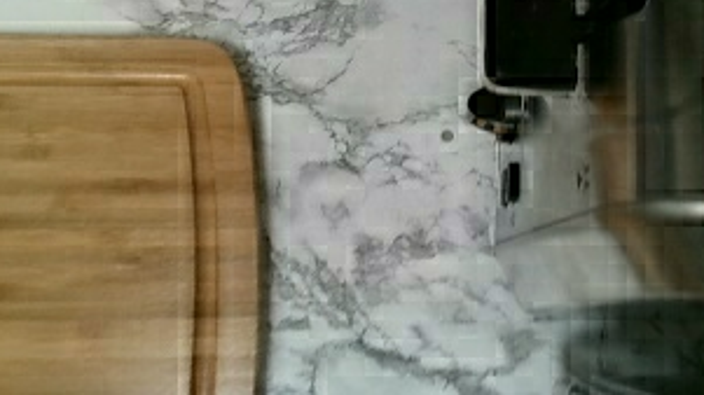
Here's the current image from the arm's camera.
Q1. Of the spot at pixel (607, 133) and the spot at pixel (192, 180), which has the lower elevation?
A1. The spot at pixel (192, 180)

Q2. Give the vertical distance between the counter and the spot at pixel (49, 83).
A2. 0.019 m

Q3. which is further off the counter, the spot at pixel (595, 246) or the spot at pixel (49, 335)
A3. The spot at pixel (595, 246)

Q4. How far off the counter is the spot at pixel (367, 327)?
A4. 0.000 m

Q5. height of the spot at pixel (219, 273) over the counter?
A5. 0.018 m

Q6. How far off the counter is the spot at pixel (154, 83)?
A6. 0.019 m

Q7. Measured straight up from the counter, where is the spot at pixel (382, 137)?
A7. 0.000 m

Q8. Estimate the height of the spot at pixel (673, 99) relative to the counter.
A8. 0.171 m

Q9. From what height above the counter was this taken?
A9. 0.341 m

